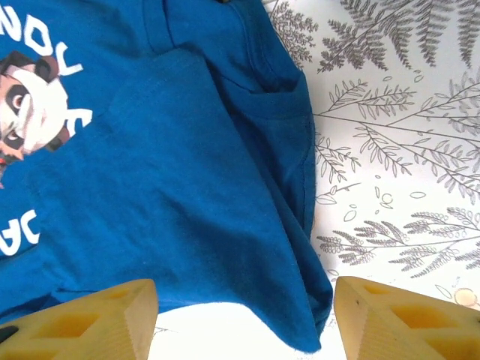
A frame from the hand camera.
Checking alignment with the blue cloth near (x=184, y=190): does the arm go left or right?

Left, that's it.

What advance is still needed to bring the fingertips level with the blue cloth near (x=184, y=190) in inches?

4 inches or so.

